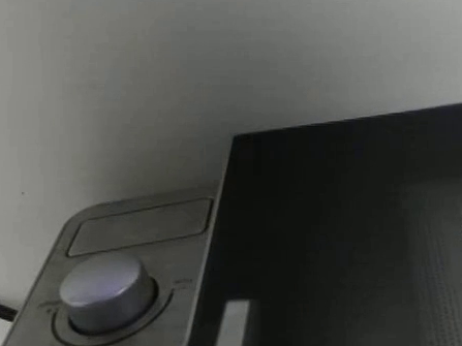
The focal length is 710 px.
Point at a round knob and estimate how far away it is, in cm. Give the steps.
Pixel: (105, 289)
Endpoints: (68, 309), (148, 273)
Size in pixels = √((148 - 68)² + (309 - 273)²) = 88 px
Actual size ≈ 2.9 cm
Depth = focal length × actual size / size in pixels = 710 × 2.9 / 88 = 23.4 cm
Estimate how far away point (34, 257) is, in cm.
35.2
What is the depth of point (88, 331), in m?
0.243
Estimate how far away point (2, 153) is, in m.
0.317
